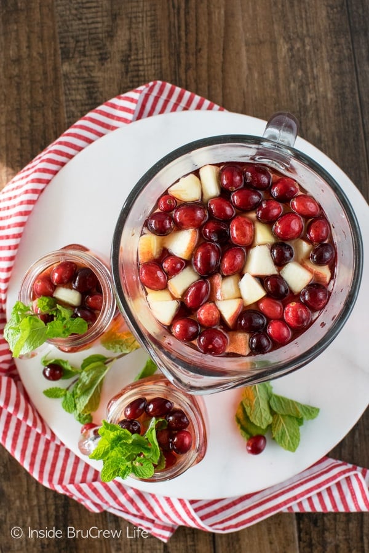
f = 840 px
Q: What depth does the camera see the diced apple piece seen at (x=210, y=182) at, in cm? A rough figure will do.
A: Estimated at 56cm.
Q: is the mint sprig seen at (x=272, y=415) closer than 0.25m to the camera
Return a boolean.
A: false
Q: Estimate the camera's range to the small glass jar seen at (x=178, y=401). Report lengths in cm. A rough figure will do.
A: I'd estimate 60cm.
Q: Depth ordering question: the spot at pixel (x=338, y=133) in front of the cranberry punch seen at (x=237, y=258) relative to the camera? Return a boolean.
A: false
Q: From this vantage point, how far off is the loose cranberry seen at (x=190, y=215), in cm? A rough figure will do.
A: 55cm, roughly.
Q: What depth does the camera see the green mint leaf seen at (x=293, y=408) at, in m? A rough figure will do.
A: Roughly 0.62m.
